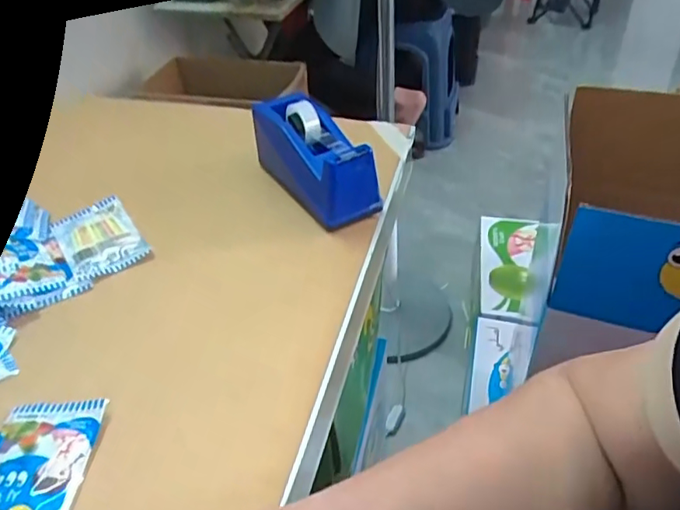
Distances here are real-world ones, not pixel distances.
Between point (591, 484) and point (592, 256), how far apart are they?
191 millimetres

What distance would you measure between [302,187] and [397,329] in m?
0.739

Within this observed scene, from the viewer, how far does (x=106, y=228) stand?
0.501 metres

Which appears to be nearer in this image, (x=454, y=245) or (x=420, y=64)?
(x=454, y=245)

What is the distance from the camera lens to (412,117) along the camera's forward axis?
1717 millimetres

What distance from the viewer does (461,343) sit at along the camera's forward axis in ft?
3.887

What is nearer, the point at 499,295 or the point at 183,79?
the point at 499,295

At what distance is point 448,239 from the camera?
1436 millimetres

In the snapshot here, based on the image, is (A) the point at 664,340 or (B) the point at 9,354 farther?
(B) the point at 9,354

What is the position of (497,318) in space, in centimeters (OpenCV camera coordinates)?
(27.8, 11.1, 96.1)

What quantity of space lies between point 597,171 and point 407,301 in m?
0.680

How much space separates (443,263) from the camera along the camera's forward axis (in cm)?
132.9

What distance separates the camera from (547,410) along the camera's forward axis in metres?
0.315

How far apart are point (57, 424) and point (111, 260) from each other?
16.0 centimetres

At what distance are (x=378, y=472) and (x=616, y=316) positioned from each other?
0.905ft

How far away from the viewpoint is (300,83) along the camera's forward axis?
58.42 inches

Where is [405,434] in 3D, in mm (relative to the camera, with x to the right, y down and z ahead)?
(124, 340, 1037)

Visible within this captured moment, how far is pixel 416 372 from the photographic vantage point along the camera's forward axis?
3.699ft

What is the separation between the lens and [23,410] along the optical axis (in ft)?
1.172

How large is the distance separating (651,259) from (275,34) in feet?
5.213

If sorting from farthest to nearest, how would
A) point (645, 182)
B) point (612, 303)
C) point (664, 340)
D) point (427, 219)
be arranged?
point (427, 219), point (645, 182), point (612, 303), point (664, 340)

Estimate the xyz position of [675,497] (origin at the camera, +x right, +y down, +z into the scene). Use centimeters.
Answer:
(16.9, 12.2, 27.5)

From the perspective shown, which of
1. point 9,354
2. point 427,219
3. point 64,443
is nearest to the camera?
point 64,443
